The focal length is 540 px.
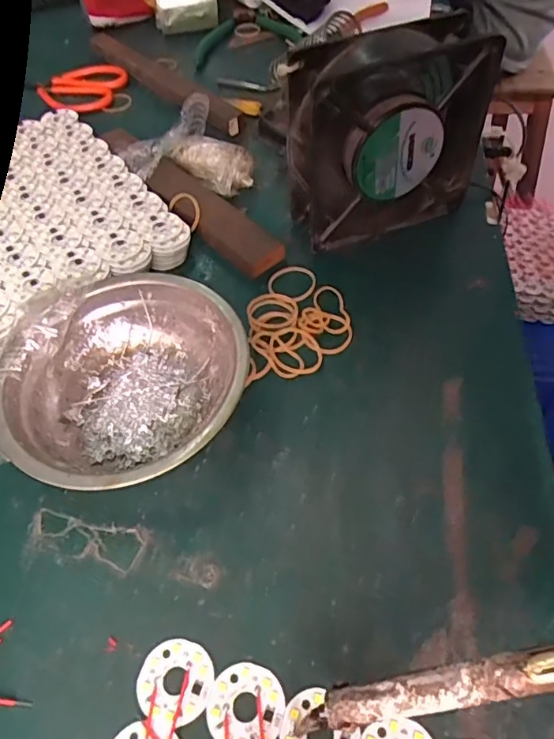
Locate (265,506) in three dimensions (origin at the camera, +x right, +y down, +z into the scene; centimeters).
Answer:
(-0.6, 6.8, 26.8)

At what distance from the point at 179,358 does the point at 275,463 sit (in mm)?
87

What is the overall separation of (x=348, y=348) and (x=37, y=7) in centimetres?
62.5

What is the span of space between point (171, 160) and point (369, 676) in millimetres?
374

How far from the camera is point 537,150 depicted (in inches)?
44.17

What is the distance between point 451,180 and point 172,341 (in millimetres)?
220

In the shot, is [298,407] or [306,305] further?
[306,305]

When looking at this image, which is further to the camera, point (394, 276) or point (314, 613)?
point (394, 276)

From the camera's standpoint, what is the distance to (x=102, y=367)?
0.319 m

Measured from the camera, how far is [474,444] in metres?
0.281

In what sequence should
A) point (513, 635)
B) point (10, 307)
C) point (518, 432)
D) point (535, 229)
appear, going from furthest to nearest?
1. point (535, 229)
2. point (10, 307)
3. point (518, 432)
4. point (513, 635)

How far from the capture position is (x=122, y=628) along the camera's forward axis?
0.236m

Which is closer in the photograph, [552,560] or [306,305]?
[552,560]

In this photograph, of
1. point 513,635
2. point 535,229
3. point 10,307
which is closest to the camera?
point 513,635

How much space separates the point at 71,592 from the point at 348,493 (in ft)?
0.455

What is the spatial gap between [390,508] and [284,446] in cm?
6.3

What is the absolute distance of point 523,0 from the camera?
2.919 feet

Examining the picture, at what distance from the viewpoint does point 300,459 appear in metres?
0.283

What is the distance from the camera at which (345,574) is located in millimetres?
249

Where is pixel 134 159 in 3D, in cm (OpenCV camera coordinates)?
(-11.2, -16.6, 42.3)

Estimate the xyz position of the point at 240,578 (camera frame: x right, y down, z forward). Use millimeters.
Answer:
(-17, 96, 247)

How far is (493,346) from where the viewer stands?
12.80 inches

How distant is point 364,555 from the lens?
10.00 inches
